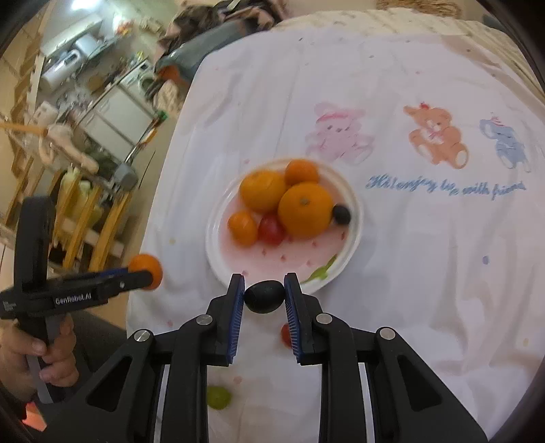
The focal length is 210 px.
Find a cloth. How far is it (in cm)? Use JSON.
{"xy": [428, 211], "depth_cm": 18.5}
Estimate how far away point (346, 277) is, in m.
0.202
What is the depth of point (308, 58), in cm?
38.3
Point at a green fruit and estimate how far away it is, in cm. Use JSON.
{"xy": [218, 397], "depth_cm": 16.6}
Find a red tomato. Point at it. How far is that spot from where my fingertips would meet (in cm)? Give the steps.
Where the fingertips would meet: pixel (266, 284), depth ≈ 12.9 cm
Red tomato: pixel (271, 232), depth ≈ 24.4 cm
Forward = object depth − fingertip depth = 24.4 − 12.9 = 11.5 cm
Right of the fingertips ≈ 0.7 cm
Down from the fingertips ≈ -2.9 cm
Distance = √(forward² + right² + down²) = √(11.5² + 0.7² + (-2.9)²) = 11.9 cm
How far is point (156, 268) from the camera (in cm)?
20.6
